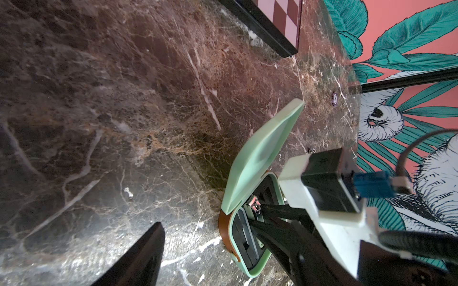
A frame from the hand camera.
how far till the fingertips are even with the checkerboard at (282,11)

~213 millimetres.

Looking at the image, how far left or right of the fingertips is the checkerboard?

Right 80 millimetres.

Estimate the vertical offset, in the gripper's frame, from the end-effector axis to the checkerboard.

Up 136 millimetres.

